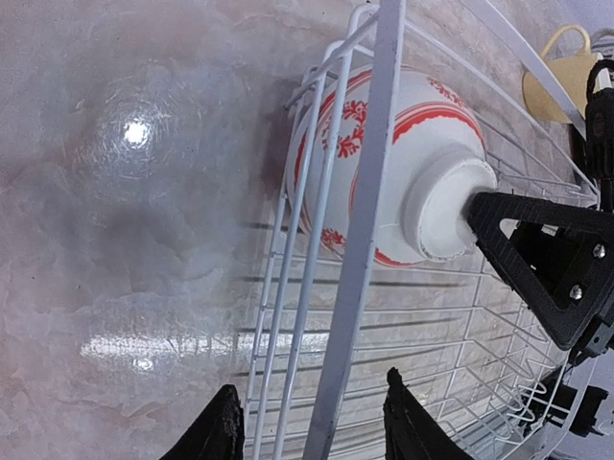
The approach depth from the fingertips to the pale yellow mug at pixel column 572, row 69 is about two hundred thirty-eight millimetres.
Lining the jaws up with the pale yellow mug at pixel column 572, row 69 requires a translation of two hundred seventy-nine millimetres to the right and one hundred twenty-nine millimetres up.
